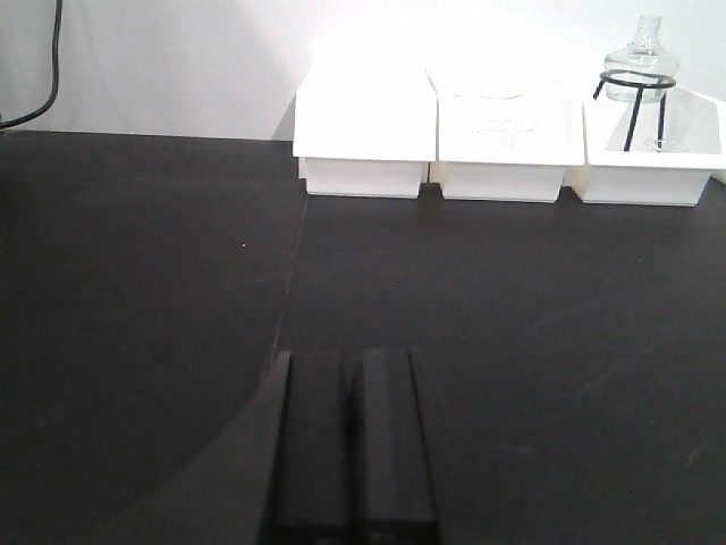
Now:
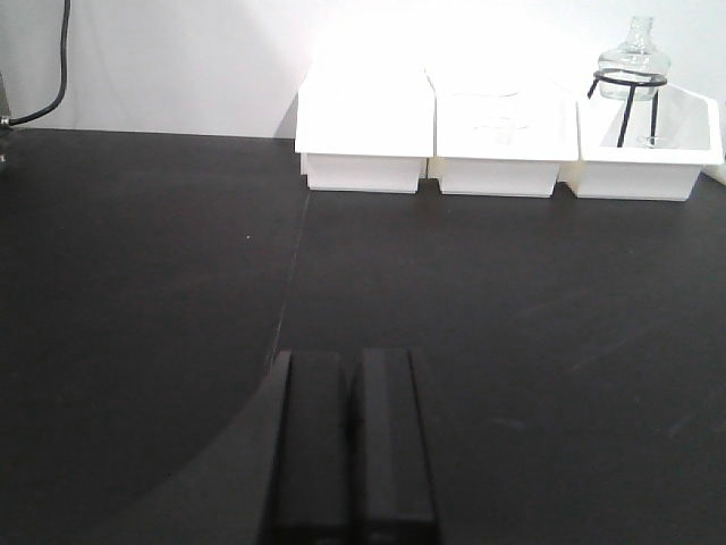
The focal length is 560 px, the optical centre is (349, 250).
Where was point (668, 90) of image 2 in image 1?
[677, 92]
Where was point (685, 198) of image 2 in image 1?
[694, 203]
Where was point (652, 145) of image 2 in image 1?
[660, 149]
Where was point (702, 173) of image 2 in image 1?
[712, 177]
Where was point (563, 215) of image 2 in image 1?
[568, 221]
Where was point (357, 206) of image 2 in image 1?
[357, 211]
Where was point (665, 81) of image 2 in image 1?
[673, 82]
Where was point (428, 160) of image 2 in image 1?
[429, 164]
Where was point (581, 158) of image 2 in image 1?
[587, 162]
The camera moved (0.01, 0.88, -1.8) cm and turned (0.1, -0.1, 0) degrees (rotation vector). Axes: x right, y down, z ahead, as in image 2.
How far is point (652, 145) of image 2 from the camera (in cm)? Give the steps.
In image 1: (660, 149)
Lens distortion: small
Corrected for the turn = (660, 149) rotated by (-0.1, 0.1, 0) degrees = (661, 150)
Shift in x = 661 − 652 = 9 px, too small to triangulate
Estimated depth ≈ 71.0 cm
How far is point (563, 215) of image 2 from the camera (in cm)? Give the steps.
In image 1: (568, 221)
Lens distortion: small
Corrected for the turn = (568, 221) rotated by (-0.1, 0.1, 0) degrees = (569, 222)
Shift in y = 222 − 215 = 7 px, too small to triangulate
Estimated depth ≈ 61.8 cm
